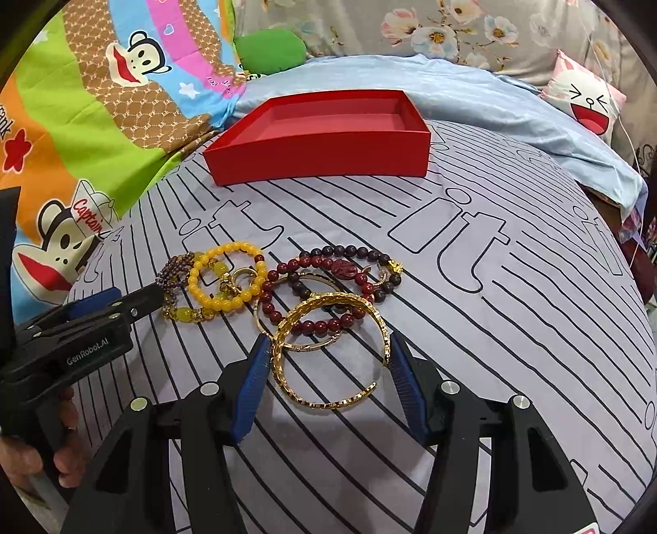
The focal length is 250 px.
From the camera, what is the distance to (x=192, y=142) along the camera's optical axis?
0.41m

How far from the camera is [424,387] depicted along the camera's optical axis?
75 millimetres

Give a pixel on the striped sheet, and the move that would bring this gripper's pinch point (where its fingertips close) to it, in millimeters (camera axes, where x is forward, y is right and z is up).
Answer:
(472, 337), offset (0, 83, 1)

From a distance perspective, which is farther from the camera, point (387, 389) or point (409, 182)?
point (409, 182)

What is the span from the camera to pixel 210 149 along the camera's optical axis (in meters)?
0.23

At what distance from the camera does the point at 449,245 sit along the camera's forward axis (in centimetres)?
17.3

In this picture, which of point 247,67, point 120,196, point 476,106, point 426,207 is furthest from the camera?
point 247,67

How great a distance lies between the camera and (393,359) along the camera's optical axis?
0.11 m

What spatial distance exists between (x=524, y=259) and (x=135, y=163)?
0.55 m

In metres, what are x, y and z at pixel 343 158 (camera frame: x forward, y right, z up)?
(0.229, 0.014, 0.115)

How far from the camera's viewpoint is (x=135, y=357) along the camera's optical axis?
144 millimetres

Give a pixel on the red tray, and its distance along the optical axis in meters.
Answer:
[320,136], 0.210 meters

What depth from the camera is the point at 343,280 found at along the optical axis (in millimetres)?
167

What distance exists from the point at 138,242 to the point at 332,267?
235 mm

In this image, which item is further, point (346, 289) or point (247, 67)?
point (247, 67)

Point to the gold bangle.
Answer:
(329,349)

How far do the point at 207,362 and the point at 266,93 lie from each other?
1.908 ft

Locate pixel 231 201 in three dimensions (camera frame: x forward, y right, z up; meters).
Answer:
(0.244, -0.102, 0.078)

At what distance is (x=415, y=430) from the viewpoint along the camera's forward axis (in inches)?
2.65

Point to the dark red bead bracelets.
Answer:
(329, 284)

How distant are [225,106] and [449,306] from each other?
2.001ft
